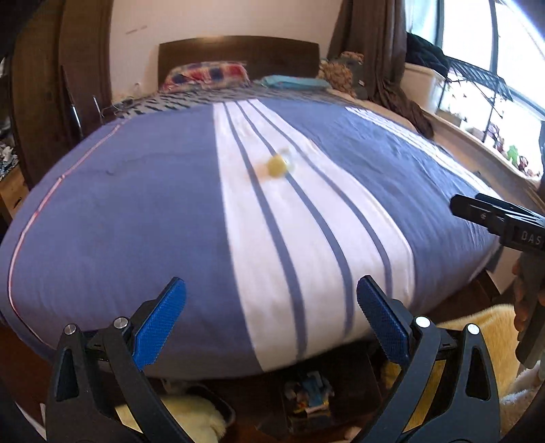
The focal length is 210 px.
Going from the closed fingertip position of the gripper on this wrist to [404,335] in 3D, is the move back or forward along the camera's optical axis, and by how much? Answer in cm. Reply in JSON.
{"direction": "back", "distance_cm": 7.5}

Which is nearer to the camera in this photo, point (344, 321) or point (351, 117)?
point (344, 321)

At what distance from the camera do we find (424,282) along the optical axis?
208mm

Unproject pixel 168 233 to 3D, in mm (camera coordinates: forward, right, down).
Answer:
(206, -113, 15)

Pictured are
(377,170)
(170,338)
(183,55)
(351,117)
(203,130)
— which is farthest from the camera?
(183,55)

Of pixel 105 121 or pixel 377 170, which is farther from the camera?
pixel 105 121

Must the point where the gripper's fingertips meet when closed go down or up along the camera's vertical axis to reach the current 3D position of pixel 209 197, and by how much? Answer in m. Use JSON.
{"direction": "up", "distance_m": 0.063}

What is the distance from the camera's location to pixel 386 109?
112.6 cm

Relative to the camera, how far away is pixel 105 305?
0.452 ft

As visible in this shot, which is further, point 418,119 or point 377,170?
point 418,119

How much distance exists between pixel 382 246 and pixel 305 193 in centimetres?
12.0

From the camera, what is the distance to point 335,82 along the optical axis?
149.1 centimetres

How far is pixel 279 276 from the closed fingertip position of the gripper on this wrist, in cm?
5.2

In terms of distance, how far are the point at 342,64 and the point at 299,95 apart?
718mm

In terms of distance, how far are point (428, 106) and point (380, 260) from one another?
1.460 meters

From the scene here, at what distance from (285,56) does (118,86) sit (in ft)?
5.259

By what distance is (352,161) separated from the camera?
36.8 cm

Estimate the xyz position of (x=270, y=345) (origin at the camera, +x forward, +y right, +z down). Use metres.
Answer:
(0.171, -0.002, 0.117)

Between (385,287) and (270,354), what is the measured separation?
13.9cm

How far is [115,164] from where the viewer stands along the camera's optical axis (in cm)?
33.3

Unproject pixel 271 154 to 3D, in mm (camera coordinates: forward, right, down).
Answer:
(366, -2, -117)

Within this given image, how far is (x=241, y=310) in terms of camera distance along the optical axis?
0.163 meters

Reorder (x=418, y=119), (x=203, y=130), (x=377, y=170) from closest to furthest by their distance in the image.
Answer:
(x=377, y=170), (x=203, y=130), (x=418, y=119)

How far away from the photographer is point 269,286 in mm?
175

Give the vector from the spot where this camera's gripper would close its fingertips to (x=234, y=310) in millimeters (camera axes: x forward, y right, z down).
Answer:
(32, -32, 41)

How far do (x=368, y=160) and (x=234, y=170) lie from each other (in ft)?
0.855

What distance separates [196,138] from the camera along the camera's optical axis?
0.431m
